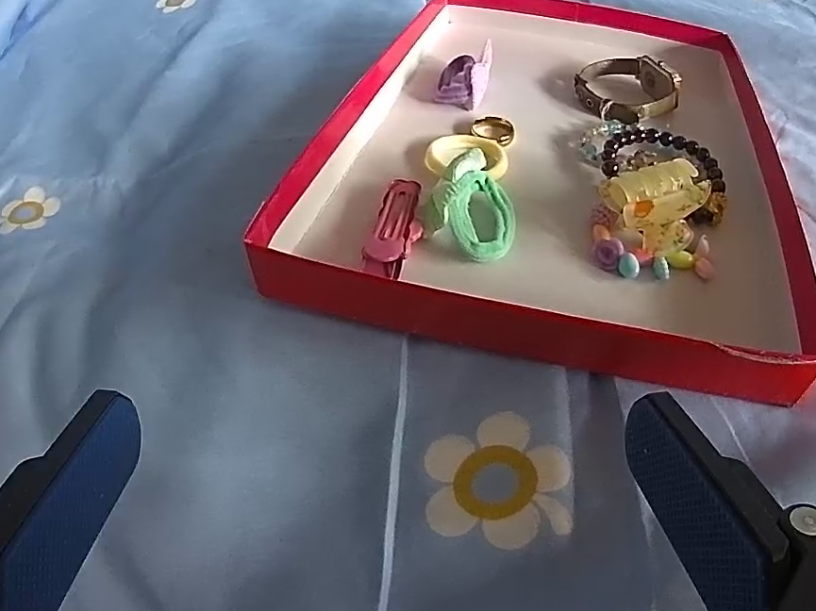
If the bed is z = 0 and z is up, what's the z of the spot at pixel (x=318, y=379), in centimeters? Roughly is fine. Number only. 0
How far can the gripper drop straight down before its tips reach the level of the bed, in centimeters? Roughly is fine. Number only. 6
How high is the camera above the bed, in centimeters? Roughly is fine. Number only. 17
